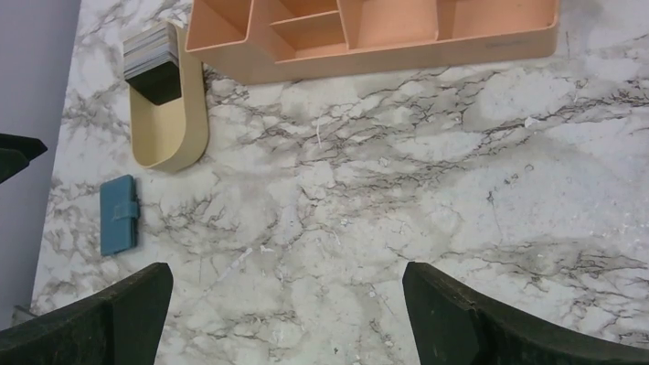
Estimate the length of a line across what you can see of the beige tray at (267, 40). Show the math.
Actual size ≈ 33.2 cm
Opposite edges: (187, 42), (556, 42)
Apparent size = 556 - 187 = 369 px
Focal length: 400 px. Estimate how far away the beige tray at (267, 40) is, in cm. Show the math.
Depth = focal length * actual size / apparent size = 400 * 33.2 / 369 = 36.0 cm
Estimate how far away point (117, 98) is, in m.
0.610
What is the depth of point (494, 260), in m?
0.315
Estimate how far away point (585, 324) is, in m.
0.280
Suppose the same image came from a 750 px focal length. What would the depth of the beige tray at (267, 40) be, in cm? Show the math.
Depth = focal length * actual size / apparent size = 750 * 33.2 / 369 = 67.5 cm
